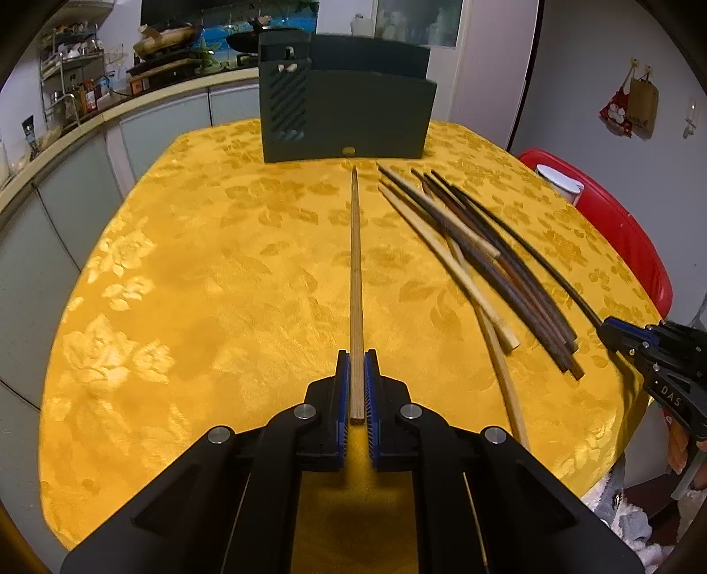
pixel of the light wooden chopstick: x=355, y=265
